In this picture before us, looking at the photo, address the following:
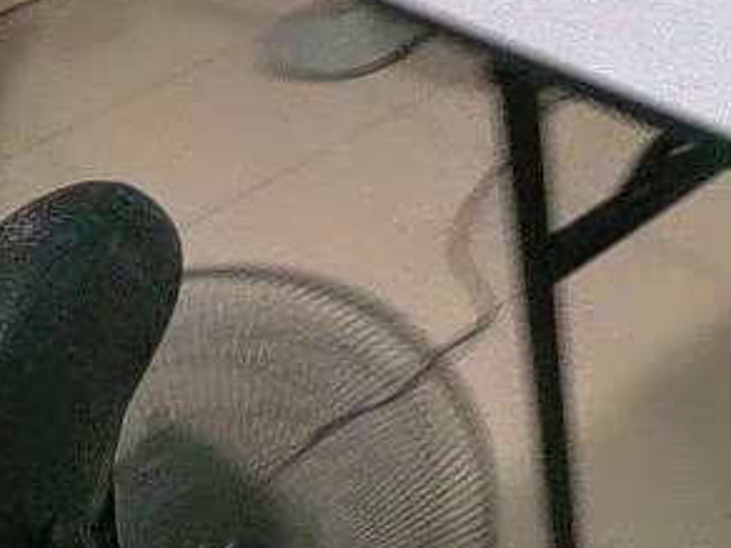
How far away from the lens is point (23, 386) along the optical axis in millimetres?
69

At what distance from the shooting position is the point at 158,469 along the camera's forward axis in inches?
30.04

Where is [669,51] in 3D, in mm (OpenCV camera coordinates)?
(139, -102, 455)

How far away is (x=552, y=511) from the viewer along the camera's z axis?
830mm

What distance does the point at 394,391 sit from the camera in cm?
77.2

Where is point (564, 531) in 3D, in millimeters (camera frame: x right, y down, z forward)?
(162, 207, 847)

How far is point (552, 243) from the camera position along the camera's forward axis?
662 mm

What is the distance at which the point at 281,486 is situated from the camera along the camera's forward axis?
0.74 m

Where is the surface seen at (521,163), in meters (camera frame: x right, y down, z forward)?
(0.096, -0.068, 0.623)

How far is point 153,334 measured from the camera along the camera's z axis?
0.09 meters

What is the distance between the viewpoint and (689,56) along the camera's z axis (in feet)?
1.47

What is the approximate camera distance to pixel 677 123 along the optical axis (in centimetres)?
41.4
